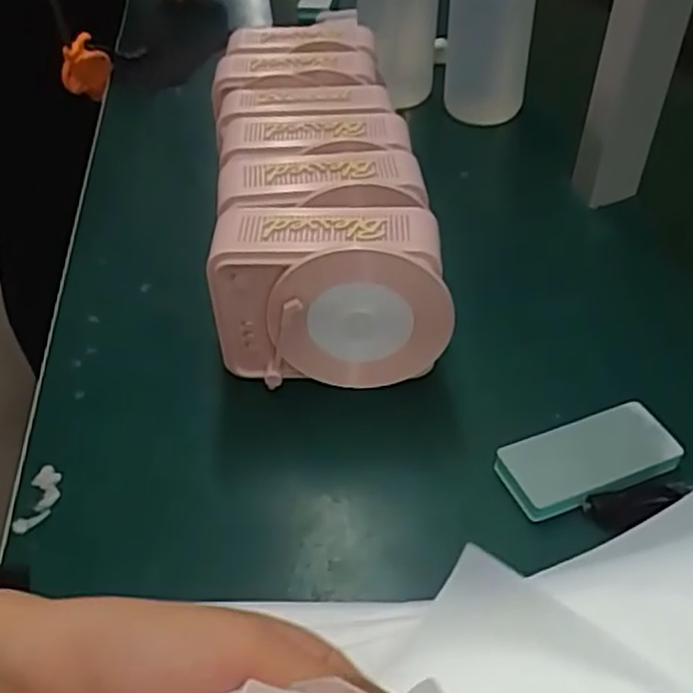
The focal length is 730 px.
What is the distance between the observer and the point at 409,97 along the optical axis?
80.1 cm

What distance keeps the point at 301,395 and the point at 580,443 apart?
170 millimetres

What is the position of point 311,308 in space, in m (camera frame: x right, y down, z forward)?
(-0.019, -0.021, 0.393)

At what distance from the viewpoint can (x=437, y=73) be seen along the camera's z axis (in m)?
0.769

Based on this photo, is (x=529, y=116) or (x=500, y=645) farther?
(x=529, y=116)

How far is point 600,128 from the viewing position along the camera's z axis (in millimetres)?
554

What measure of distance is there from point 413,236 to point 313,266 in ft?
0.187

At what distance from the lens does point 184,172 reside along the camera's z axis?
0.755 metres

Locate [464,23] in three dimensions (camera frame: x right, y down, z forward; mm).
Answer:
(107, -292, 657)

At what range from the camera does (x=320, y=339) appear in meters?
0.411

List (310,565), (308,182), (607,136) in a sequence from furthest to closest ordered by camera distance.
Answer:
(607,136), (308,182), (310,565)

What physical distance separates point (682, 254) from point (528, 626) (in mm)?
407

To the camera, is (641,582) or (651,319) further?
(651,319)

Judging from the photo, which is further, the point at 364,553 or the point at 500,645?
the point at 364,553

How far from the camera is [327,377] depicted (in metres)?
0.434

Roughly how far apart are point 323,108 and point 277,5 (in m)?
0.596

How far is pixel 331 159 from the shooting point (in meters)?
0.449

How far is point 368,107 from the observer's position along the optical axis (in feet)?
1.668

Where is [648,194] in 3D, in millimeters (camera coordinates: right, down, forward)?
(235, -119, 567)

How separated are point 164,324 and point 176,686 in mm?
338

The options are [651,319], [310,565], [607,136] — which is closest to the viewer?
[310,565]

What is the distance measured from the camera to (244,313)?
1.349 feet

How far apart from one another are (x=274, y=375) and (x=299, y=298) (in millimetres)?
60
